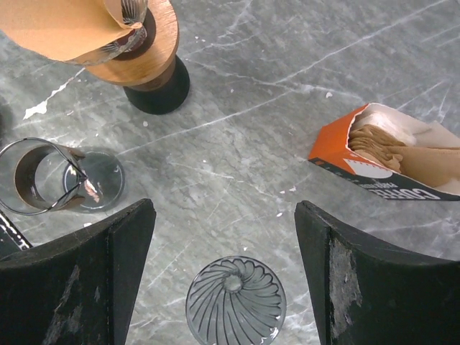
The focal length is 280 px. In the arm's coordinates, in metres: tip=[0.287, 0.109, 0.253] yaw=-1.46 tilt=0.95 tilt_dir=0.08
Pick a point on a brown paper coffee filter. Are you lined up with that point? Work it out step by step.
Brown paper coffee filter: pixel (60, 29)
Spot straight below the gripper: (226, 193)
Error right in the image ~ -0.107 m
Error up in the image ~ 0.107 m
Image right, in the arm's axes = (cos(yaw), sin(yaw)) = (cos(-1.46), sin(-1.46)) = (0.111, -0.994)
Image up, in the arm's axes = (-sin(yaw), cos(yaw)) = (0.994, 0.111)
Move = error right * image right + error up * image up = -0.107 * (0.111, -0.994) + 0.107 * (0.994, 0.111) = (0.094, 0.118) m
Target = tip + move = (0.287, 0.109) + (0.094, 0.118) = (0.381, 0.227) m
Distance to move = sqrt(0.094**2 + 0.118**2) = 0.151 m
Lined up (within 0.02 m)? 0.151 >= 0.02, so no
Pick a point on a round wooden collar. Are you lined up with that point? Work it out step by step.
Round wooden collar: pixel (141, 70)
Spot straight below the gripper: (226, 193)
Error right in the image ~ -0.079 m
Error up in the image ~ 0.114 m
Image right, in the arm's axes = (cos(yaw), sin(yaw)) = (cos(-1.46), sin(-1.46)) = (0.111, -0.994)
Image up, in the arm's axes = (-sin(yaw), cos(yaw)) = (0.994, 0.111)
Move = error right * image right + error up * image up = -0.079 * (0.111, -0.994) + 0.114 * (0.994, 0.111) = (0.105, 0.091) m
Target = tip + move = (0.287, 0.109) + (0.105, 0.091) = (0.392, 0.200) m
Distance to move = sqrt(0.105**2 + 0.091**2) = 0.139 m
Lined up (within 0.02 m)? 0.139 >= 0.02, so no
